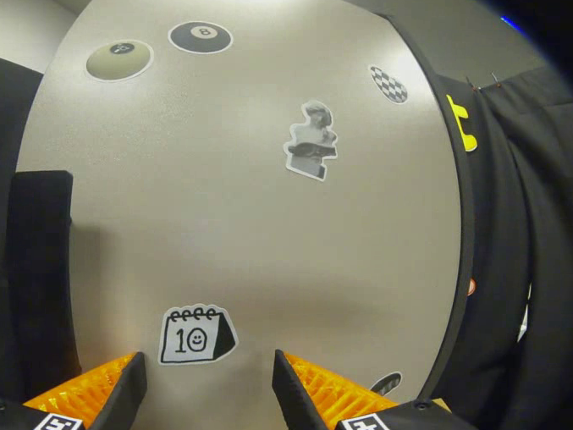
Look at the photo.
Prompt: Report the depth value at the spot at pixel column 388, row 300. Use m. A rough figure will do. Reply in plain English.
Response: It's about 0.19 m away.

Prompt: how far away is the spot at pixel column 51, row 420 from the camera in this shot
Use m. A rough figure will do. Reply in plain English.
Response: Roughly 0.03 m.

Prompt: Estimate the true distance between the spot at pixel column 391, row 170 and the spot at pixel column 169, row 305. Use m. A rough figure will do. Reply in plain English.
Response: My estimate is 0.20 m.

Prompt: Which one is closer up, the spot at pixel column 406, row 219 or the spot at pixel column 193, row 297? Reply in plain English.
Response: The spot at pixel column 193, row 297 is nearer.

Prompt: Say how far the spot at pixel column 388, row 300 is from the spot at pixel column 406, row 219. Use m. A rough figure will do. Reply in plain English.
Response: Roughly 0.07 m in a straight line.

